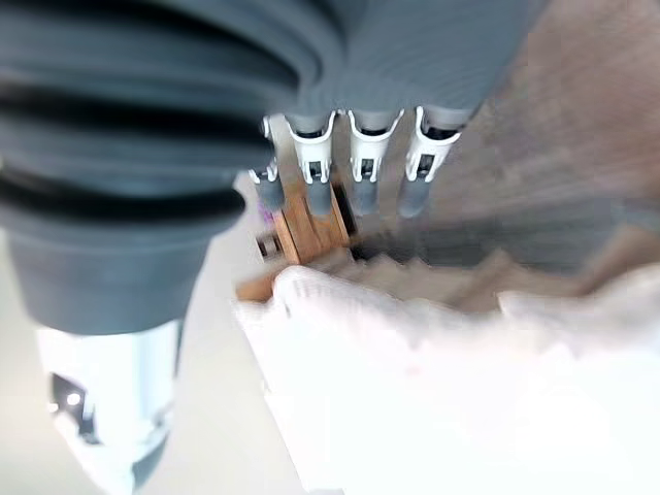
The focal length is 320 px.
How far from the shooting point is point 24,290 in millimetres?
82

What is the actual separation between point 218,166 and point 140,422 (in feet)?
0.48

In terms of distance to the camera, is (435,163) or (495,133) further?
(495,133)

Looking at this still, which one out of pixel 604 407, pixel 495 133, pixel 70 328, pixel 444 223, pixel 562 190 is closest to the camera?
pixel 70 328

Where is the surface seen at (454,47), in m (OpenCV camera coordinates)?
(0.033, -0.051, 0.077)

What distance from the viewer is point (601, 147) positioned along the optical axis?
2.191 ft

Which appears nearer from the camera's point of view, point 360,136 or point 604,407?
point 360,136

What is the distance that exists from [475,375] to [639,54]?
64.9 cm

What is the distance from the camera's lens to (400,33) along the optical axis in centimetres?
7.1

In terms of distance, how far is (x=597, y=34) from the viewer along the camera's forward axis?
59.9 cm

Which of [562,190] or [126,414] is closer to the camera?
[126,414]

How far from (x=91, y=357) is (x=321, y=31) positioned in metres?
0.11

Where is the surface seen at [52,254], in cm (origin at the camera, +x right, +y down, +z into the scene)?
(-5.7, -0.2, 7.1)

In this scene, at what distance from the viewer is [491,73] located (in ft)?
0.29

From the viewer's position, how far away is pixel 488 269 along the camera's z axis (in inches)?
26.41

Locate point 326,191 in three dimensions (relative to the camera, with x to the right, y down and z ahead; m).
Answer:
(0.008, -0.050, 0.225)

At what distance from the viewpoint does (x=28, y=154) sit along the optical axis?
61 mm

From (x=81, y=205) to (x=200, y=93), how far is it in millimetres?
33

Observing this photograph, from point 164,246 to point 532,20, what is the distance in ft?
0.34

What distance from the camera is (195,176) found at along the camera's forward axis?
0.236 ft

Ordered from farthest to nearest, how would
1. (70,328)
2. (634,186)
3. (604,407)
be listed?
(634,186), (604,407), (70,328)

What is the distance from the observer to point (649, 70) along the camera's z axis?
55.6 cm

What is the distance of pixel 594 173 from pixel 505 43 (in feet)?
2.75
